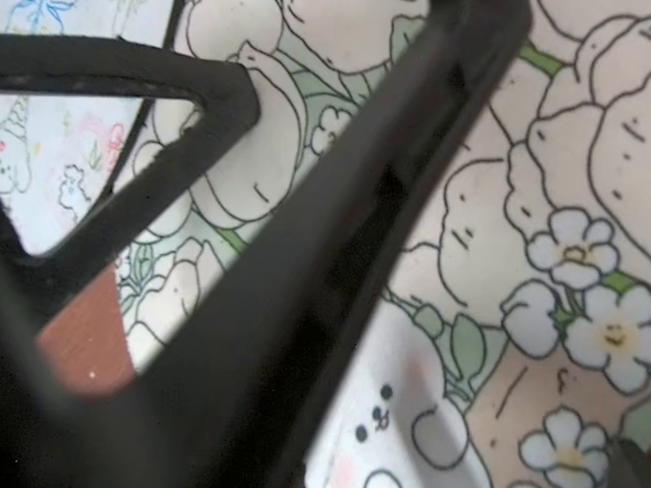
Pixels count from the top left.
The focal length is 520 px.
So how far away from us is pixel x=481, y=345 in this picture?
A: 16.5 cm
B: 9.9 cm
B

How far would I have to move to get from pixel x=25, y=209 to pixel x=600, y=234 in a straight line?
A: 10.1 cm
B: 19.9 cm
B

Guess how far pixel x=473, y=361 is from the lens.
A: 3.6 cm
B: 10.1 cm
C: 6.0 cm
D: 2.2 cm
B

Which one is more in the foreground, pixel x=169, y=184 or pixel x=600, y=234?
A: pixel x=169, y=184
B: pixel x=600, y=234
B

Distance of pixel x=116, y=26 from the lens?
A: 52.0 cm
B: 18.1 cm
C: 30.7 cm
B

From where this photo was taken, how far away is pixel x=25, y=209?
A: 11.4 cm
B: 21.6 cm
B

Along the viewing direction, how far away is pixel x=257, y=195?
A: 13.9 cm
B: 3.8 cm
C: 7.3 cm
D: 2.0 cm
A

